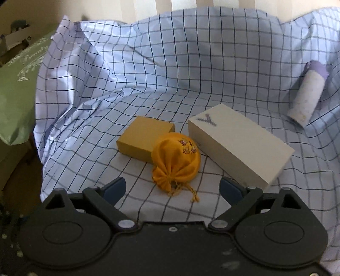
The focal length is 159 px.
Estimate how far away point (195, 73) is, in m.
0.43
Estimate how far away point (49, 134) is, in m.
0.32
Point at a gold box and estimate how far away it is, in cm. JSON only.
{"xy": [145, 138], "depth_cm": 28.2}
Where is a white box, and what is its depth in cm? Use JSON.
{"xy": [240, 146], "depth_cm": 22.4}
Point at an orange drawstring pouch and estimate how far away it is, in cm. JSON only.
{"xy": [177, 160], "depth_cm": 22.3}
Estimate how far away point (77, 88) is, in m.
0.36
